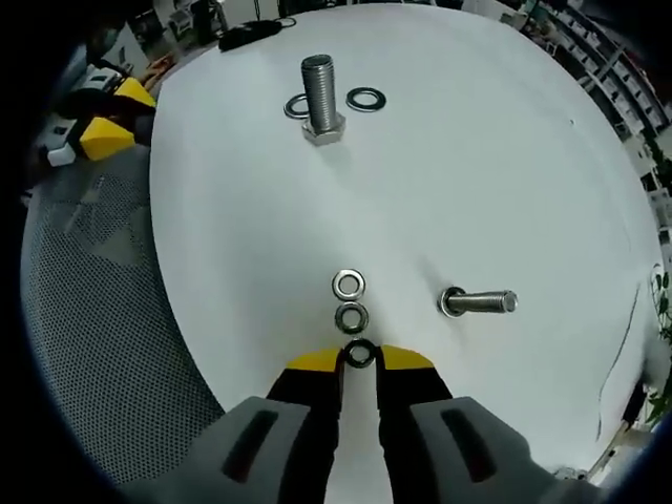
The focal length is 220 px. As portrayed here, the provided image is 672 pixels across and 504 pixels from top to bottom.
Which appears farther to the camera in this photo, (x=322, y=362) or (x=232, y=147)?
(x=232, y=147)

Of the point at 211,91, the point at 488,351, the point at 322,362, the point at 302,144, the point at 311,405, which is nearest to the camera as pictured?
the point at 311,405

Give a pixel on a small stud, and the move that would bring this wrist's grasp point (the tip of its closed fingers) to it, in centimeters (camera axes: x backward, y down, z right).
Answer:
(478, 302), offset (3.7, -3.1, 4.9)

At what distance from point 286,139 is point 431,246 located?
0.449ft

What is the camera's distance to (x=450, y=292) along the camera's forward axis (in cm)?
12.6

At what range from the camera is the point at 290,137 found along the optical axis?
6.19 inches

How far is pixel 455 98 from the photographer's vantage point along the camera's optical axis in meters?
0.17

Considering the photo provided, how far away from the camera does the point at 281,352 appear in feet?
0.41

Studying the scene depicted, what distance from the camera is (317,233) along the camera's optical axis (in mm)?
139

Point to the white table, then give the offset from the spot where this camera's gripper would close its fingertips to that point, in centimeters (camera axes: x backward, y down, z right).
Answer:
[504,158], offset (-2.8, -14.1, 13.1)

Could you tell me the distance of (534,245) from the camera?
0.453 feet

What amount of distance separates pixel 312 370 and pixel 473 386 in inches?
4.64

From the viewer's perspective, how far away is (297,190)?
146 mm

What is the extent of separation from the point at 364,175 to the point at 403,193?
0.03 metres

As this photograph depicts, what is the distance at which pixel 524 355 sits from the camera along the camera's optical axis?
0.12 meters

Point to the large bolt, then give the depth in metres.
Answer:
(320, 97), 0.115 metres

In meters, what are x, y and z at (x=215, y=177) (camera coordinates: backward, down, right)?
(-0.150, -0.060, -0.111)

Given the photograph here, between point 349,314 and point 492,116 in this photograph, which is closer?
point 349,314

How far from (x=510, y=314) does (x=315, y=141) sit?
0.639 feet

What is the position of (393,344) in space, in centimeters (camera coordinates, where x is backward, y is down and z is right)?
(-12.5, 5.7, 2.6)
